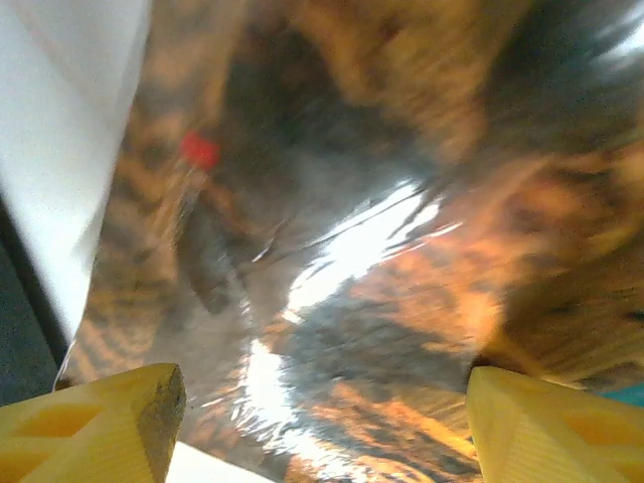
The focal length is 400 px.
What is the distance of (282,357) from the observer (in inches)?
4.02

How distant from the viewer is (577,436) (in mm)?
62

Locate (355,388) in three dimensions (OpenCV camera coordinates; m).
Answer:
(0.010, 0.040, 0.106)

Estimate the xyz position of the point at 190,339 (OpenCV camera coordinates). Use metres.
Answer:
(-0.034, 0.026, 0.103)

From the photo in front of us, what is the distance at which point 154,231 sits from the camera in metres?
0.079

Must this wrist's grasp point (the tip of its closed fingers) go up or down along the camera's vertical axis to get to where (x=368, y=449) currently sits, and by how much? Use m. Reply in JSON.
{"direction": "down", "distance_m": 0.033}

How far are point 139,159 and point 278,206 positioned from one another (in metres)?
0.025

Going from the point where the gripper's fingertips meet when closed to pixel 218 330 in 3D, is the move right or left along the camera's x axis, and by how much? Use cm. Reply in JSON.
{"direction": "left", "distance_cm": 2.7}

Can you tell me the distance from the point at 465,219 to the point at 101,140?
0.075m

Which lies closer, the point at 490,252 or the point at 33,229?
the point at 490,252

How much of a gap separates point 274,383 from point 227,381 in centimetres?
1.4

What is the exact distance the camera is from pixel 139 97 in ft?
0.199

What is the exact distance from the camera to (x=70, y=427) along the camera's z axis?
73 mm

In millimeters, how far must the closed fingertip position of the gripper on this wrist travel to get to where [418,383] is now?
25

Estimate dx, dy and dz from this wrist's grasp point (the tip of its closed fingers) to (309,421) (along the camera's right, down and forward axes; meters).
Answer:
(-0.005, 0.021, 0.027)

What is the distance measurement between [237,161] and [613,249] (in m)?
0.062

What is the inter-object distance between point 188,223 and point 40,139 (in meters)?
0.043

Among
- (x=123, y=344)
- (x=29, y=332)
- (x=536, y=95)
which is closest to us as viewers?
(x=536, y=95)

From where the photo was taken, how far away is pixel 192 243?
0.261ft

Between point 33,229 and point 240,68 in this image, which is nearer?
point 240,68

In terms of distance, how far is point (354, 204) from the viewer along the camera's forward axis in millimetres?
67

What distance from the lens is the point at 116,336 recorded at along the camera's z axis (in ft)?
0.349

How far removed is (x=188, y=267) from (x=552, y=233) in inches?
2.73

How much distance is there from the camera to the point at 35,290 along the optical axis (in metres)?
0.144

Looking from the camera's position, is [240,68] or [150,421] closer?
[240,68]

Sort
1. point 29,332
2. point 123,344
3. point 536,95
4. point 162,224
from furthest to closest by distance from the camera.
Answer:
1. point 29,332
2. point 123,344
3. point 162,224
4. point 536,95

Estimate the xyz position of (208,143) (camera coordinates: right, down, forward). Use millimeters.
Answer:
(-18, -16, 64)
